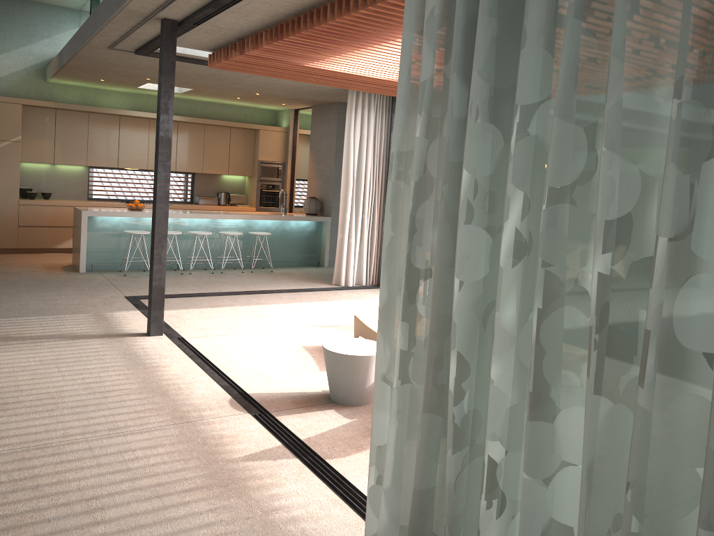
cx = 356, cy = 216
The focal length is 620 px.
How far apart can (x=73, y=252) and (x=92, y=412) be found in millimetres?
6169

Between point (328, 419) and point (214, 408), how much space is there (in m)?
0.77

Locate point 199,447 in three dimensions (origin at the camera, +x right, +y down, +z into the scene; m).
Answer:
(-0.91, 1.33, 3.55)

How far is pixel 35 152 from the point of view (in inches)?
413

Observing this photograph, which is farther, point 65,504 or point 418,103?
point 65,504

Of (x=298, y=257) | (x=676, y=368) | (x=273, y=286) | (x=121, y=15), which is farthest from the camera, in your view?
(x=298, y=257)

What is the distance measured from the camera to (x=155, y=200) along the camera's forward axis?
18.9ft

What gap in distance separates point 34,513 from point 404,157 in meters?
2.32

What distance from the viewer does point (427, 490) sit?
6.59 ft

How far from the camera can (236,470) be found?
3.30 metres

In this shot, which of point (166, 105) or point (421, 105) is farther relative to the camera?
point (166, 105)

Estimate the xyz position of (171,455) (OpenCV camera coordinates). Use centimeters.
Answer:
(-103, 133, 343)

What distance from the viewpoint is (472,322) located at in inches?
72.3

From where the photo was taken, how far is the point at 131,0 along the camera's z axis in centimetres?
512

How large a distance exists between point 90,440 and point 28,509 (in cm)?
74

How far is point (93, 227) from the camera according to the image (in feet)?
29.9

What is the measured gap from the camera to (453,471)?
1.86 metres

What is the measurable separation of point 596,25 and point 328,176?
9682 mm

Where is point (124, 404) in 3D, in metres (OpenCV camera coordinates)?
(-1.55, 1.25, 4.11)

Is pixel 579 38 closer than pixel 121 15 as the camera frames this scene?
Yes

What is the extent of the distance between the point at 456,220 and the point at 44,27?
36.2 feet

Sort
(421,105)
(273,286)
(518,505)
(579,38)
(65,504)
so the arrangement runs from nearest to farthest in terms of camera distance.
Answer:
(579,38) → (518,505) → (421,105) → (65,504) → (273,286)

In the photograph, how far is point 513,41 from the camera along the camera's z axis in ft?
5.97
